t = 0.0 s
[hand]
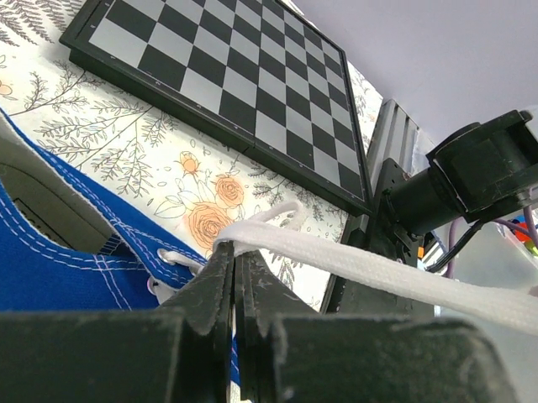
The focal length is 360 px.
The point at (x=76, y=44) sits 235mm from the camera.
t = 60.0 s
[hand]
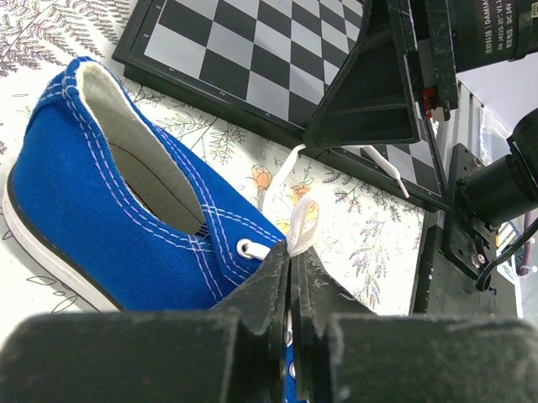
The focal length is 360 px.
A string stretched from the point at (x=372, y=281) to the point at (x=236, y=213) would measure 150mm.
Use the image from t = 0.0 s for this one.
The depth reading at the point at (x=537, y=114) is 335mm.
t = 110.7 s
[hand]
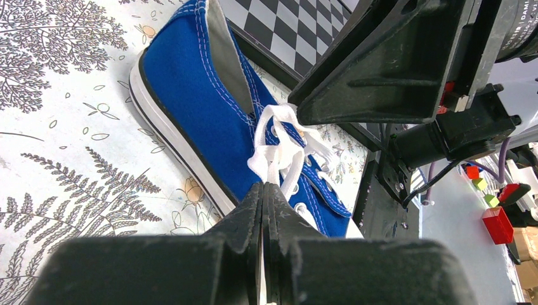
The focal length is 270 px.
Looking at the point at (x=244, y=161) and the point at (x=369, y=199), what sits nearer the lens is the point at (x=244, y=161).
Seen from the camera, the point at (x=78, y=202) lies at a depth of 146mm.
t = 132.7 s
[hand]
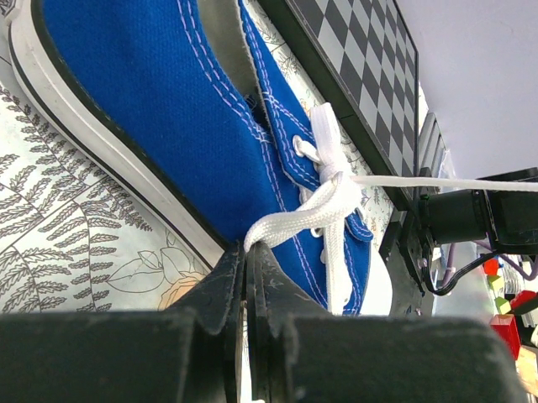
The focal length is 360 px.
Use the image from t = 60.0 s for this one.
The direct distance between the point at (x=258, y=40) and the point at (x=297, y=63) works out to 39mm.
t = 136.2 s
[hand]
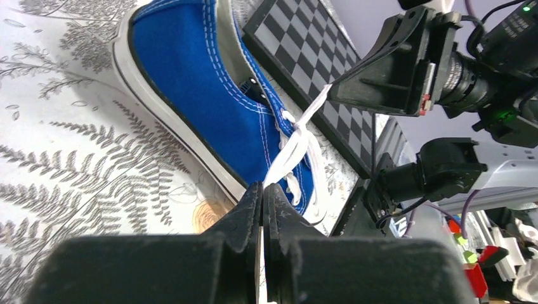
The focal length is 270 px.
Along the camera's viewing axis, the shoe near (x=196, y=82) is 181mm out.
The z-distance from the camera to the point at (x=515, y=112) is 292mm.
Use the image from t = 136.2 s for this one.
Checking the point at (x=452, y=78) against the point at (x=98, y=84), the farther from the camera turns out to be the point at (x=452, y=78).
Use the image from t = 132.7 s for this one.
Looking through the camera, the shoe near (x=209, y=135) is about 123mm away.
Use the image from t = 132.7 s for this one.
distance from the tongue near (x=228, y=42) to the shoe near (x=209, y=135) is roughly 39mm
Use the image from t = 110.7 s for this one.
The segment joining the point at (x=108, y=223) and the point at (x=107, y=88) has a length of 89mm.
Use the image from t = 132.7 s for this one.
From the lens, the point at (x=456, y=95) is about 662mm away.
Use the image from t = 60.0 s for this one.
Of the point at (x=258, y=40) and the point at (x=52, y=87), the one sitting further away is the point at (x=258, y=40).
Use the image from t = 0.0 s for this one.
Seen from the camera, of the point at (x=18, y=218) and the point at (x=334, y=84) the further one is the point at (x=334, y=84).
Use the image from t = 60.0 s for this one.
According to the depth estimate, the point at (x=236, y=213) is 163mm from the camera.
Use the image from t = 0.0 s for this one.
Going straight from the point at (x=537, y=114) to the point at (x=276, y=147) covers 233mm.
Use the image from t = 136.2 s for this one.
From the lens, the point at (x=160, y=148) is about 214mm away.
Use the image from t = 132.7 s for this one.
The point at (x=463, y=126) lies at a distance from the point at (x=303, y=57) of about 525mm.
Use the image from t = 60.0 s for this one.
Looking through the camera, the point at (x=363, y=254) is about 277mm away.
